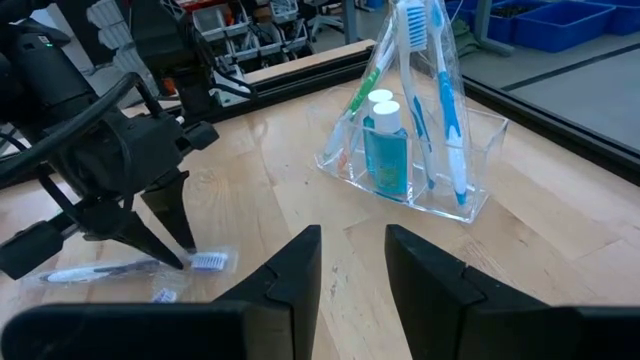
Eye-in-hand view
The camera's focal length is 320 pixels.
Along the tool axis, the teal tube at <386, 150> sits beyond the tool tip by 0.185 m.
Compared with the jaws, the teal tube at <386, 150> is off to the right.
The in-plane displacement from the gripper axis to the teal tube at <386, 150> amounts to 0.048 m right and 0.020 m down.
